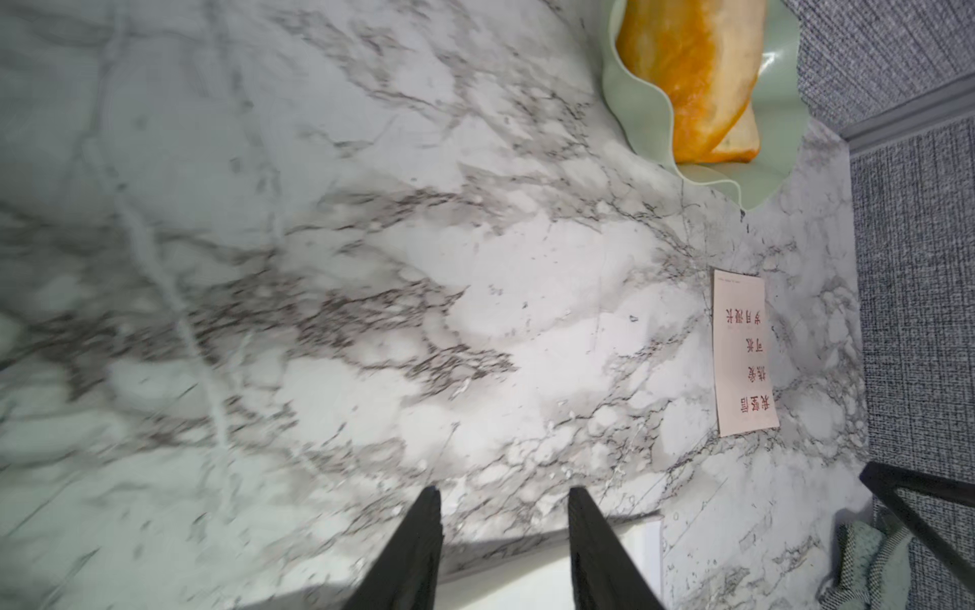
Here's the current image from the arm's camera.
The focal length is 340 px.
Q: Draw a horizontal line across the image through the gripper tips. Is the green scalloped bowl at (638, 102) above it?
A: yes
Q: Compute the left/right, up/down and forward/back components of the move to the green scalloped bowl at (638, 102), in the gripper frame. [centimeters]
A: 9.1 right, then 10.1 up, then 19.4 forward
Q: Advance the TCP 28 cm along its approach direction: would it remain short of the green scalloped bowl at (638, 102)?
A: no
